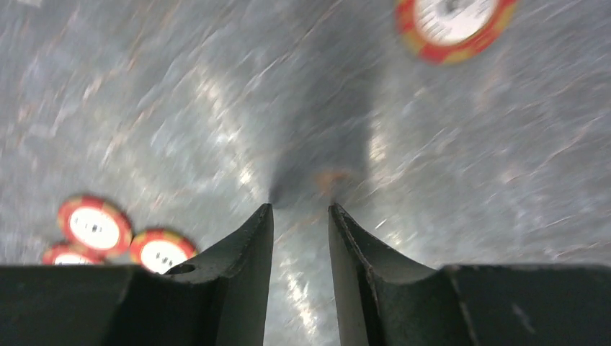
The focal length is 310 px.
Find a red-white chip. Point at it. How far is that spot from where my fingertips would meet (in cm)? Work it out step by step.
Where the fingertips would meet: pixel (300, 209), depth ~ 15.0 cm
Red-white chip: pixel (94, 225), depth ~ 16.7 cm
Ahead = object depth - fingertip depth = 16.7 - 15.0 = 1.7 cm
Right of the fingertips ~ -11.2 cm
Down from the fingertips ~ 1.1 cm
Total distance = sqrt(ahead**2 + right**2 + down**2) = sqrt(1.7**2 + (-11.2)**2 + 1.1**2) = 11.4 cm
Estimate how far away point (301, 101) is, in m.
0.130
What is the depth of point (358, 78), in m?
0.124
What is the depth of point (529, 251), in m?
0.160
